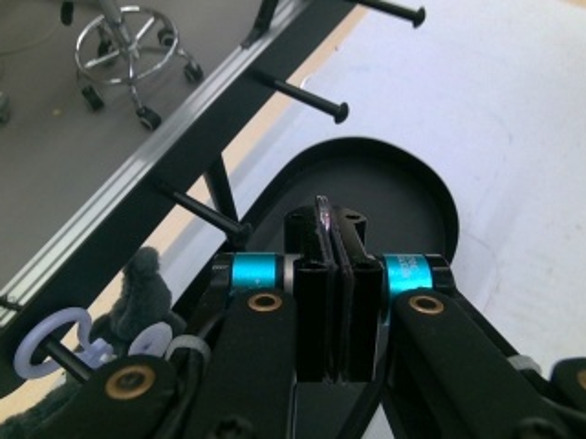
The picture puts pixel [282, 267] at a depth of 3.5 in.
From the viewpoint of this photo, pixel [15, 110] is 50.2 in away.
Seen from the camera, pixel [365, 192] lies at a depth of 14.0 in.
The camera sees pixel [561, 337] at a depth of 11.8 in.
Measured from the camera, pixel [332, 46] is 17.3 in away.
